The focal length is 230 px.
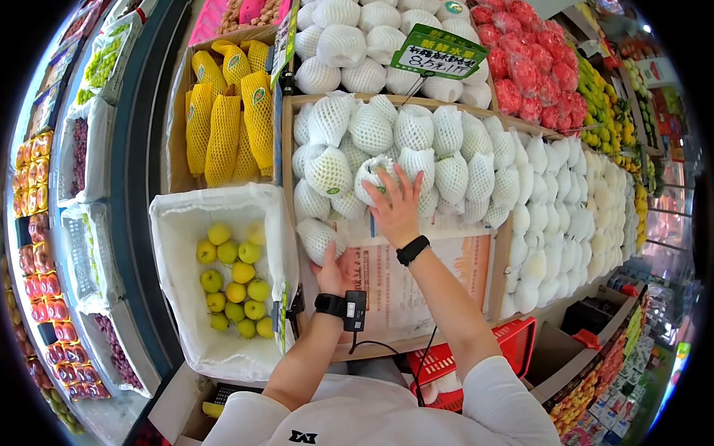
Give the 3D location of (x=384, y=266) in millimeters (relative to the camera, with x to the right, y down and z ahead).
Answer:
(66, 104, 552)

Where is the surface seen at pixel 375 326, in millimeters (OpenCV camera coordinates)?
(48, 270, 561)

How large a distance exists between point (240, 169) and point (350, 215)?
0.874 ft

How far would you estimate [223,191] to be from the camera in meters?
0.385

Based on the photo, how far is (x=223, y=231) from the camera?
1.806 feet

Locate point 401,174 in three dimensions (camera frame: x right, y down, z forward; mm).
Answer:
(76, -84, 391)

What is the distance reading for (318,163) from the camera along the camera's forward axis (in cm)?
37.6

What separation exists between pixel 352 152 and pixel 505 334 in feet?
2.288

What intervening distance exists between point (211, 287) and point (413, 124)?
2.092 ft

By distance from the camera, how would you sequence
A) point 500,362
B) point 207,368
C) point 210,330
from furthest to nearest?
point 210,330 > point 207,368 > point 500,362

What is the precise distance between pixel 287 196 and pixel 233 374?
18.06 inches

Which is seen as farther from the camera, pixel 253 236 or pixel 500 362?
pixel 253 236

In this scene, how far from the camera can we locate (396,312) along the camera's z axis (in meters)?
0.572

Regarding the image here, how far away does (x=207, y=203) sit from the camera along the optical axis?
388 millimetres

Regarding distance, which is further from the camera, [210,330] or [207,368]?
[210,330]

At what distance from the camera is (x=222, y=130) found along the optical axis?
1.312ft

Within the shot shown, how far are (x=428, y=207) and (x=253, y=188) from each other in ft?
1.160

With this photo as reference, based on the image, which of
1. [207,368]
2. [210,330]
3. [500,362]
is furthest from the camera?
[210,330]

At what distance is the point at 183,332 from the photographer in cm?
39.3

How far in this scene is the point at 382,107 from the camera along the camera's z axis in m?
0.438

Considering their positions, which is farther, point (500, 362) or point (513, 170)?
point (513, 170)

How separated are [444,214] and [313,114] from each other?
380 mm

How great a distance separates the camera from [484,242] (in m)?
0.593
